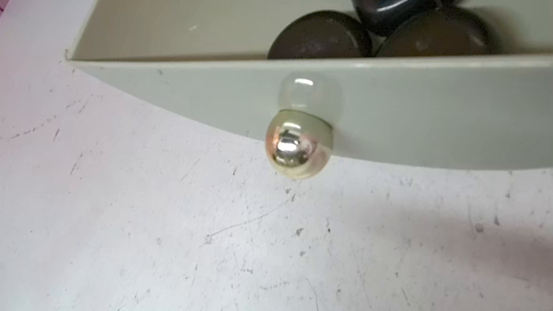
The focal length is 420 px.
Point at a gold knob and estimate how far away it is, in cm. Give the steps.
Location: (296, 136)
Opposite edges: (267, 132), (328, 158)
Size in pixels = √((328 - 267)² + (158 - 132)²) = 66 px
Real size ≈ 2.2 cm
Depth = focal length · real size / size in pixels = 420 · 2.2 / 66 = 14.0 cm
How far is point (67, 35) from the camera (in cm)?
44.6
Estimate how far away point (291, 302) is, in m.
0.18
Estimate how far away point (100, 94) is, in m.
0.36
